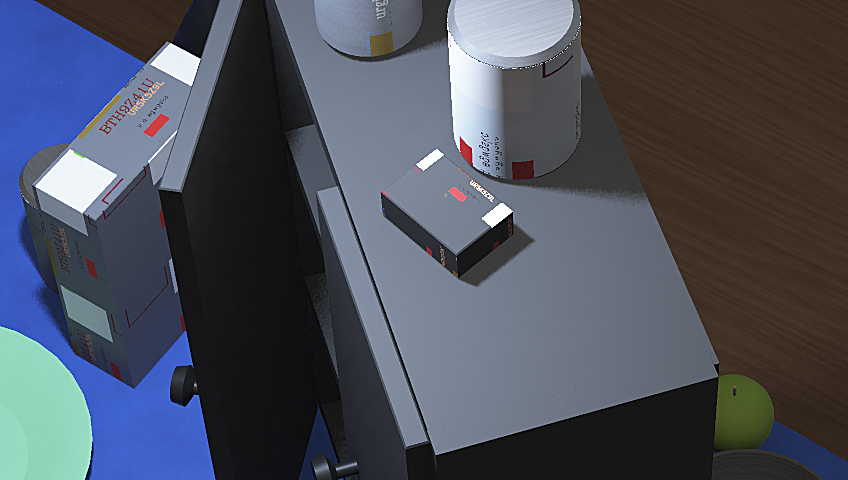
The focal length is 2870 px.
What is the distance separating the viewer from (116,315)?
2.124 meters

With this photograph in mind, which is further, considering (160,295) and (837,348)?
(837,348)

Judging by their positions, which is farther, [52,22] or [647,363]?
[52,22]

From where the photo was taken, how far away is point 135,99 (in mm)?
2090

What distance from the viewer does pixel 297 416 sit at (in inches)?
82.94

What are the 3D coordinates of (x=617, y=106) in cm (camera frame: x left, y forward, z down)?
(-22.4, 332.7, -15.5)

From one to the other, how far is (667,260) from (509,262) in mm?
89

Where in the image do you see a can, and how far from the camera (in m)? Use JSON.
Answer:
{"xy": [515, 84], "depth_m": 1.582}

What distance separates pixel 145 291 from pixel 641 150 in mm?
1239

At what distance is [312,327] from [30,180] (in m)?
0.258

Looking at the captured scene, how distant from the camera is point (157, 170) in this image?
2.073 metres

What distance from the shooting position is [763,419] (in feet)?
6.925

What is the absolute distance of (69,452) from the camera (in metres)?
2.154

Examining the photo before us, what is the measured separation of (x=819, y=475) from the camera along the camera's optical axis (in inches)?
83.92

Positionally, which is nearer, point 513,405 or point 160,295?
point 513,405

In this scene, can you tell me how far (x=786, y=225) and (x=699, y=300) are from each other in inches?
5.62

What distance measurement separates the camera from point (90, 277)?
2103 millimetres

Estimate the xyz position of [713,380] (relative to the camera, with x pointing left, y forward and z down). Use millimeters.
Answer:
(-159, 1573, 77)
